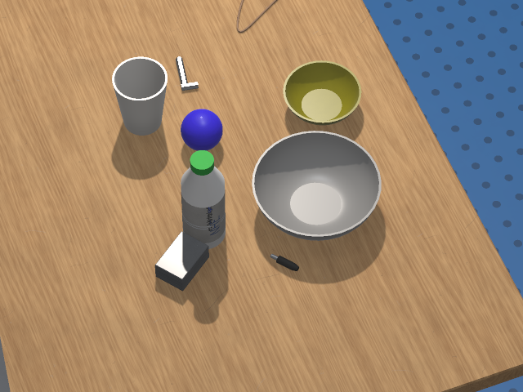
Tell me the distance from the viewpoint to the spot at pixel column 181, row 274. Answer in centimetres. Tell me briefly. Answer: The depth is 274 cm.
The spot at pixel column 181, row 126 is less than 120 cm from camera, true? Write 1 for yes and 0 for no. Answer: 0
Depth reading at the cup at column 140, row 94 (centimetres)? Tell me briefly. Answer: It's roughly 291 cm from the lens.
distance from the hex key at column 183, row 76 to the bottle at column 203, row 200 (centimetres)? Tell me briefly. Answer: About 30 cm.
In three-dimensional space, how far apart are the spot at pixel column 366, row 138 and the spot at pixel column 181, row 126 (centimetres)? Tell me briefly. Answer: About 25 cm, straight-line.
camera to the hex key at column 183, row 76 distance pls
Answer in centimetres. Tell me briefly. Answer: About 295 cm.
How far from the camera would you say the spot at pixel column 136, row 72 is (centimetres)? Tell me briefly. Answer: Its depth is about 288 cm.
